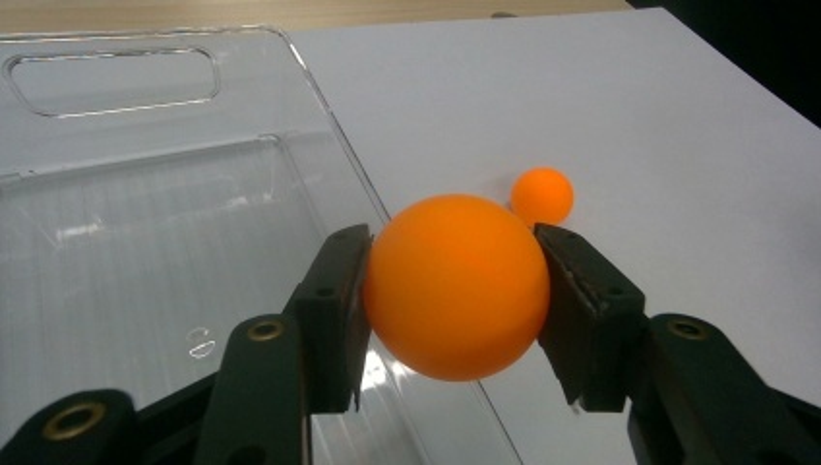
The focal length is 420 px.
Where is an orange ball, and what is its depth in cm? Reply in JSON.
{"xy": [457, 283], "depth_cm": 6.9}
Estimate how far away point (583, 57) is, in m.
0.441
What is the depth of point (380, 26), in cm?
38.2
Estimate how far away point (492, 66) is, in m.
0.388
